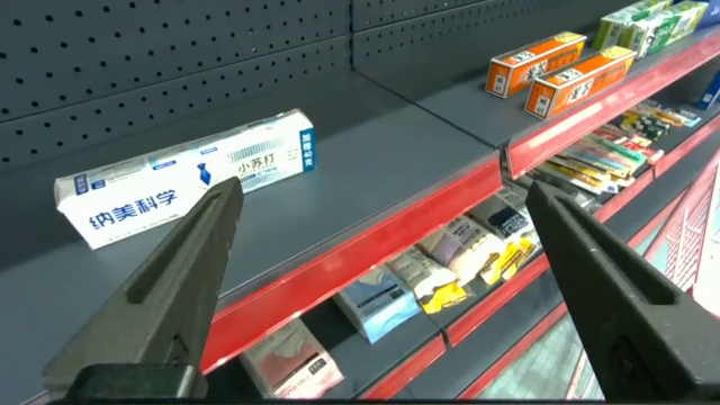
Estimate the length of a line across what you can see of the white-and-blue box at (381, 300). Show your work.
Actual size ≈ 12.8 cm
Endpoints: (351, 321), (404, 285)
Size in pixels = √((404 - 351)² + (321 - 285)²) = 64 px
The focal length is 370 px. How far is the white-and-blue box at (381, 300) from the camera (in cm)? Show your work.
Distance = focal length × actual size / size in pixels = 370 × 12.8 / 64 = 74.0 cm
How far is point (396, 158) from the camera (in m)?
0.42
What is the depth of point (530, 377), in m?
1.16
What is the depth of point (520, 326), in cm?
114.8
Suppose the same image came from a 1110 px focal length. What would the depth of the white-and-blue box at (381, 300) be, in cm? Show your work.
Distance = focal length × actual size / size in pixels = 1110 × 12.8 / 64 = 222.0 cm
